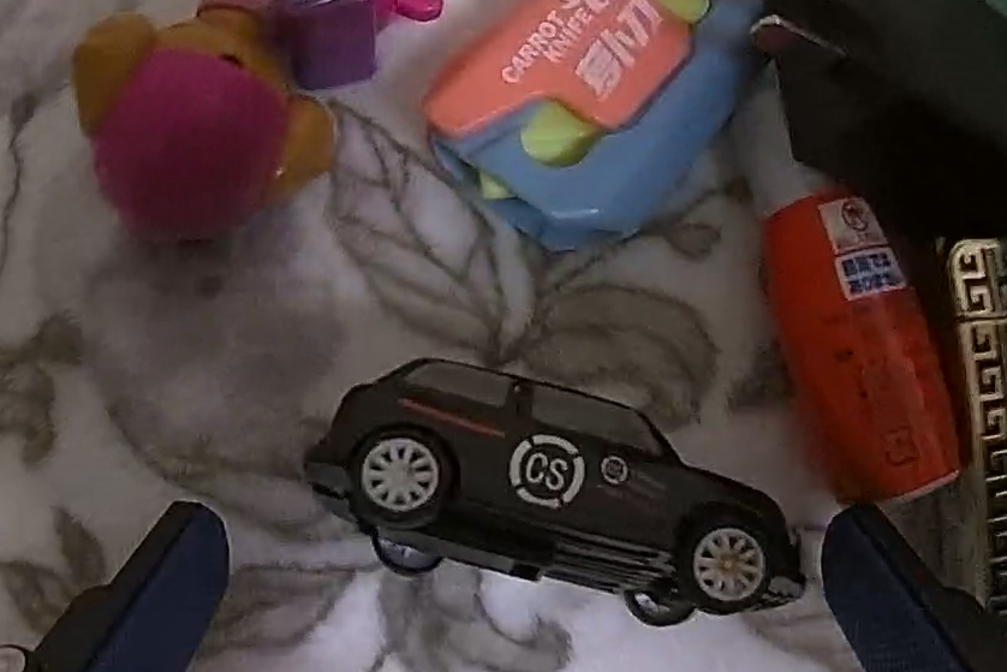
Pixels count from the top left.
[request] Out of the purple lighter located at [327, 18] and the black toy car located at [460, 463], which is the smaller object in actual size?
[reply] The purple lighter.
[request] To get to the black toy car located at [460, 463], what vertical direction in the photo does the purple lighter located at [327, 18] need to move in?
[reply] Down.
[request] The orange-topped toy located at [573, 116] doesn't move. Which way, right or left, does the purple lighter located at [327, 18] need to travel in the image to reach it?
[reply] Right.
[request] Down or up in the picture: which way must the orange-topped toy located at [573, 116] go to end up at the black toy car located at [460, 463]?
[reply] Down.
